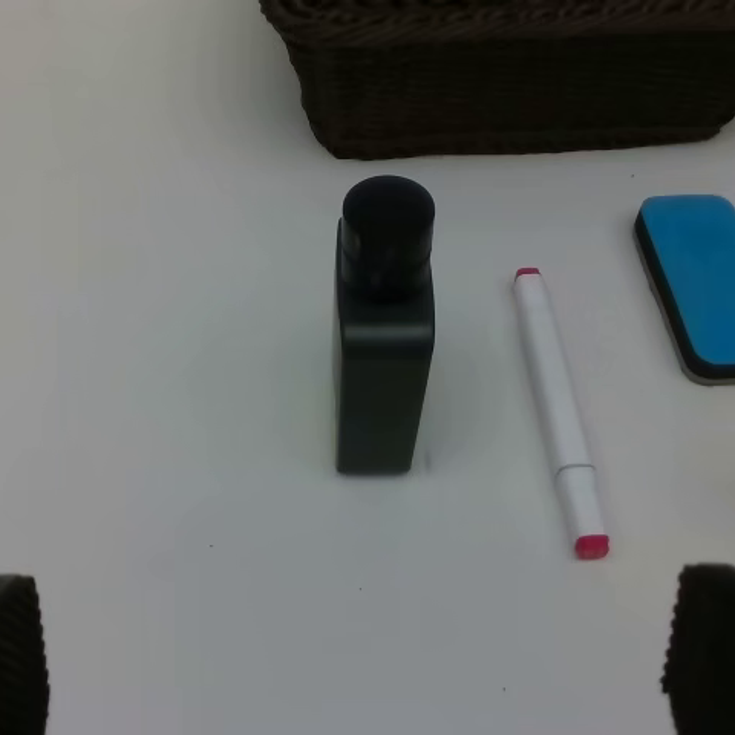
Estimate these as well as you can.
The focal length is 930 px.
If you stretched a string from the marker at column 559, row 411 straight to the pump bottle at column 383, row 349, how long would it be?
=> Somewhere around 12.4 centimetres.
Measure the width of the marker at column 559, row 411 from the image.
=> Somewhere near 1.7 centimetres.
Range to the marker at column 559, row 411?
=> I'd say 42.1 centimetres.
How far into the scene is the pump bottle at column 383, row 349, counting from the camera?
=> The depth is 33.3 centimetres.
